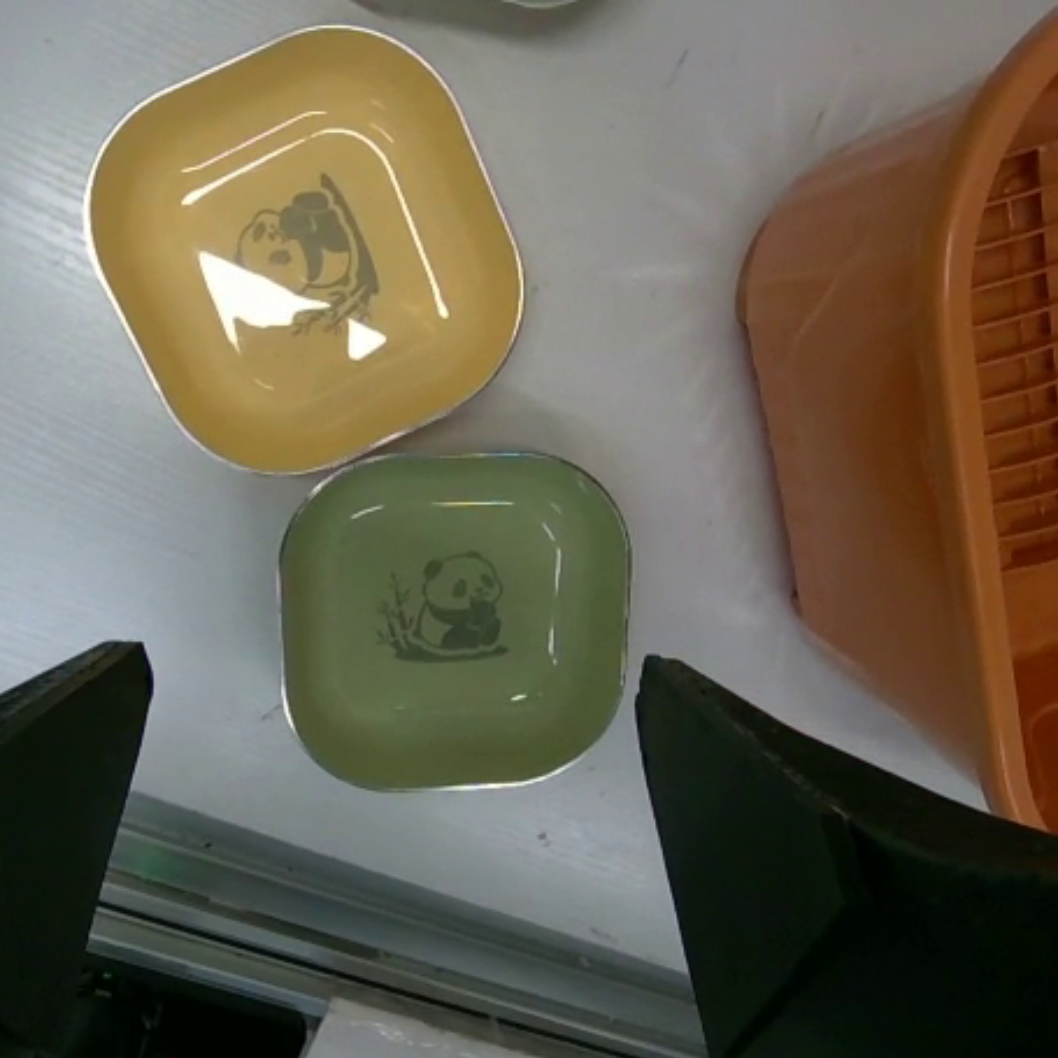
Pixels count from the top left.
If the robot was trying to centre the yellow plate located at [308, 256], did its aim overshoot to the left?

no

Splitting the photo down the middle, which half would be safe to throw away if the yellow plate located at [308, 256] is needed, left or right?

right

